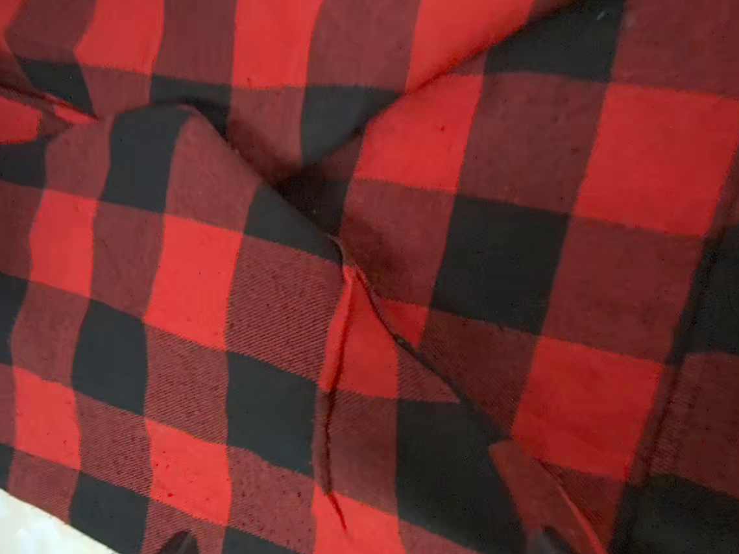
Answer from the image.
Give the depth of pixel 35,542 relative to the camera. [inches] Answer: 7.7 in.
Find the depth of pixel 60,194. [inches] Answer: 7.2 in.
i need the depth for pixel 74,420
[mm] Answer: 186 mm.
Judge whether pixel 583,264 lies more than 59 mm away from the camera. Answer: Yes.
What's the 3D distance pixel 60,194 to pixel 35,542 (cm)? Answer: 15.4 cm.
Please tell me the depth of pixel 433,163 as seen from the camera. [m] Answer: 0.155 m.
